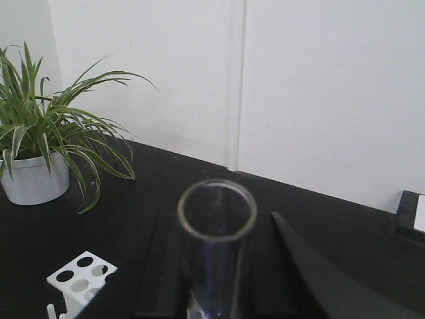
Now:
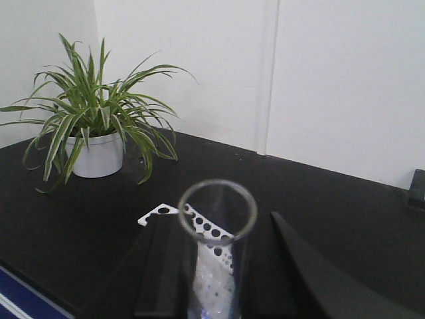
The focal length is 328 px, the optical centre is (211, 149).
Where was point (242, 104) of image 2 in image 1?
[209, 114]
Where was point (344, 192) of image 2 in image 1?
[321, 217]
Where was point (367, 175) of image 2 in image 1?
[349, 195]
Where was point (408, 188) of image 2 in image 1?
[394, 212]
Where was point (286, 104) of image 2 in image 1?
[257, 115]
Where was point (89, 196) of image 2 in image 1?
[19, 230]
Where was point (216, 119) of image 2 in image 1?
[182, 131]
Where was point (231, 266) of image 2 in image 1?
moved
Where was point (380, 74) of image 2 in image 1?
[360, 81]
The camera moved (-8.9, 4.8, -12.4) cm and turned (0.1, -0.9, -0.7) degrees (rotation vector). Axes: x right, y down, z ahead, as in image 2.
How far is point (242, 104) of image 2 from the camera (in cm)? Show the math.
Same point in image 1: (209, 114)
Lens distortion: small
Without the rotation = (209, 114) rotated by (-0.1, 0.9, 0.7) degrees = (215, 115)
Disparity in x = 215 - 242 = -27 px
Pixels from centre = 215 - 211 = 4 px
Depth = (focal length * move right - pixels from centre * move ahead) / disparity = (328 * (-8.9) - 4 * (-12.4)) / (-27) = (-2919.2 - (-49.6)) / (-27) = -2869.6 / (-27) = 106.3 cm
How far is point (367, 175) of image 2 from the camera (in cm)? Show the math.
Same point in image 1: (349, 195)
Lens distortion: small
Without the rotation = (349, 195) rotated by (-0.1, 0.9, 0.7) degrees = (355, 198)
Disparity in y = 198 - 175 = 23 px
Pixels from centre = 198 - 149 = 49 px
Depth = (focal length * move down - pixels from centre * move ahead) / disparity = (328 * 4.8 - 49 * (-12.4)) / 23 = (1574.4 - (-607.6)) / 23 = 2182 / 23 = 94.9 cm
